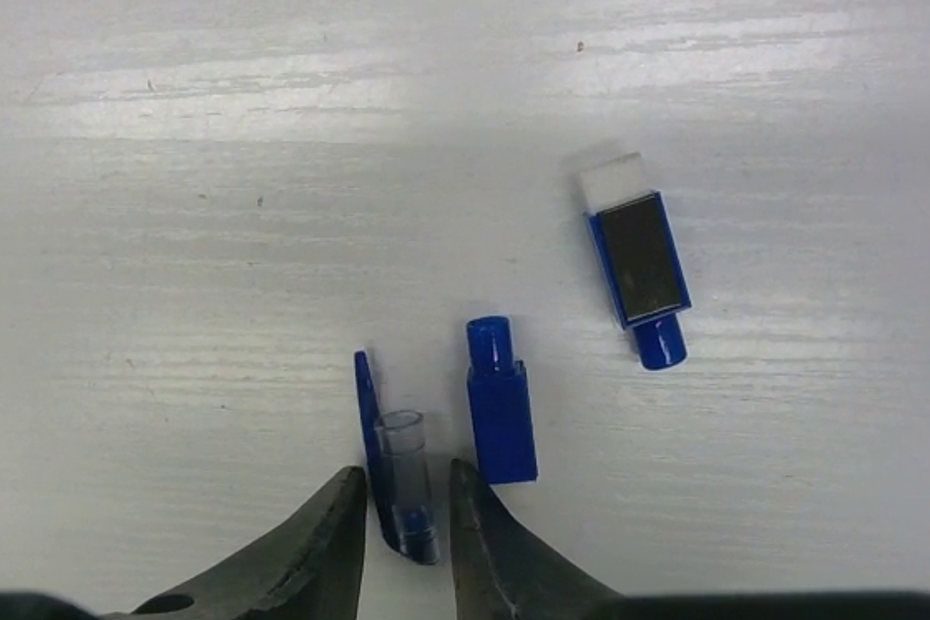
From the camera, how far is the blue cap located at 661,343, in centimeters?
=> About 13cm from the camera.
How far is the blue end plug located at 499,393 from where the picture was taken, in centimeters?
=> Its depth is about 13cm.
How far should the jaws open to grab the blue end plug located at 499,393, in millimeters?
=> Maybe 12mm.
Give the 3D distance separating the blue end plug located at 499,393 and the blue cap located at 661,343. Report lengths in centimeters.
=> ~3cm
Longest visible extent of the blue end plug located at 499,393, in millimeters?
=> I'd put the blue end plug located at 499,393 at 35mm.
